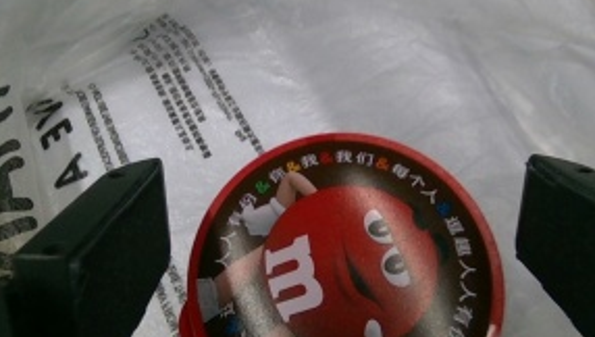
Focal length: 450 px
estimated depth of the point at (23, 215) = 0.15 meters
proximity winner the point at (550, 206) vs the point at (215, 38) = The point at (550, 206)
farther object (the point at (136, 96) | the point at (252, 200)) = The point at (136, 96)
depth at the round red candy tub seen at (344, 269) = 0.09 meters
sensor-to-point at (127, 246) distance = 0.08 meters
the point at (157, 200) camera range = 0.09 meters
